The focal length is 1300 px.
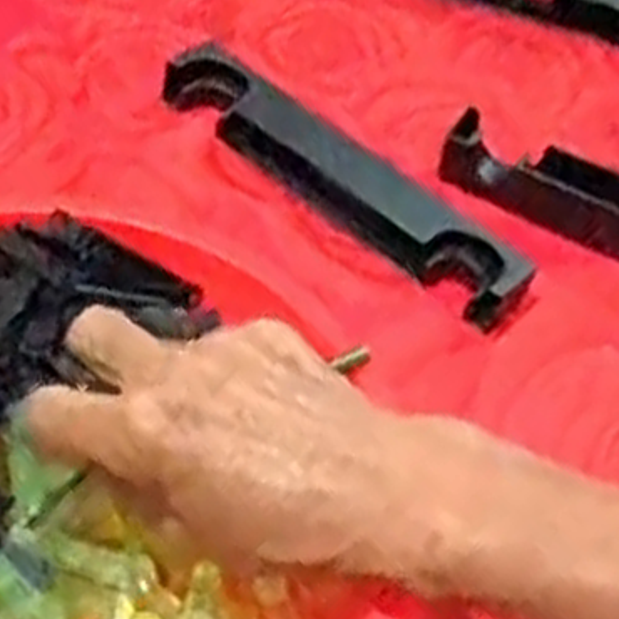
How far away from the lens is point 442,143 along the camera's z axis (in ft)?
2.097

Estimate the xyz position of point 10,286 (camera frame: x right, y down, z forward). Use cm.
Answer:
(-10.5, -0.8, 45.0)

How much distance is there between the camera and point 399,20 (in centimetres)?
70.9

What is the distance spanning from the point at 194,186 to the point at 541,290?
0.529 feet

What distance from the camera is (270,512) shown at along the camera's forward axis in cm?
36.5

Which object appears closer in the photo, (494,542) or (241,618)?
(494,542)

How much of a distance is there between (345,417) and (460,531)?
0.157 ft

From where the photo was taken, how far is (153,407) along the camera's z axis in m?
0.367

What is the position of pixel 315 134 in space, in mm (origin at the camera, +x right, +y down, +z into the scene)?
(2, -80, 604)

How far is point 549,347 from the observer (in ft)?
1.857

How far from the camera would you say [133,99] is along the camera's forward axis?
62.2cm

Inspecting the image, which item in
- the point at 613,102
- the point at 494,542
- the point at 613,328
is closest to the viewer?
the point at 494,542

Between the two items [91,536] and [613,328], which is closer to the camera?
[91,536]

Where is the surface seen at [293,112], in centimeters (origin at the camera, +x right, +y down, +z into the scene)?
(-0.8, -9.1, 60.9)

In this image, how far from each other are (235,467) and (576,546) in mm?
95

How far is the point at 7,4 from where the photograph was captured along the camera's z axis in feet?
2.212

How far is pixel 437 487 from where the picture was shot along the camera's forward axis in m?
0.364

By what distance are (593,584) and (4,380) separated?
20.6cm

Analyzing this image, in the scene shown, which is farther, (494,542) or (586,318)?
(586,318)

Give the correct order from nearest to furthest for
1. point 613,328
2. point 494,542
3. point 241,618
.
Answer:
point 494,542, point 241,618, point 613,328

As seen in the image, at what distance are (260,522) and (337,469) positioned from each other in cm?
2.7

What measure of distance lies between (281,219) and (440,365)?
0.100 meters

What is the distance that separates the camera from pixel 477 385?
545 mm
